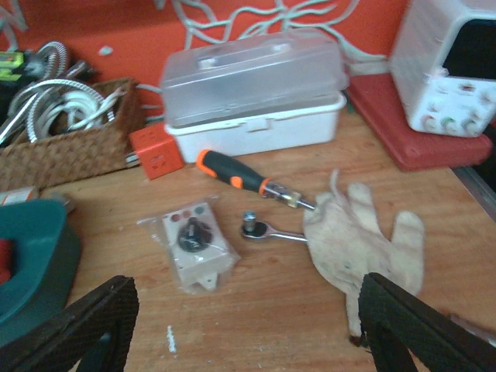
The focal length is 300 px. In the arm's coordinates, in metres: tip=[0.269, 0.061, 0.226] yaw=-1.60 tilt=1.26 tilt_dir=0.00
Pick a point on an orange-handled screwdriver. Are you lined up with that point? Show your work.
Orange-handled screwdriver: pixel (219, 166)
Spot straight below the gripper: below the picture
Error right in the picture: about -0.061 m
Error up in the picture: about 0.279 m
Picture right, in the arm's axes = (cos(yaw), sin(yaw)) = (cos(-1.60), sin(-1.60)) = (-0.029, -1.000)
Picture up, in the arm's axes = (-sin(yaw), cos(yaw)) = (1.000, -0.029)
Move = error right * picture right + error up * picture up = -0.061 * (-0.029, -1.000) + 0.279 * (1.000, -0.029) = (0.281, 0.053) m
New position = tip + move = (0.269, 0.061) + (0.281, 0.053) = (0.550, 0.114) m
Distance to move = sqrt(0.281^2 + 0.053^2) = 0.286 m
Lined up (within 0.02 m)? 0.286 >= 0.02, so no
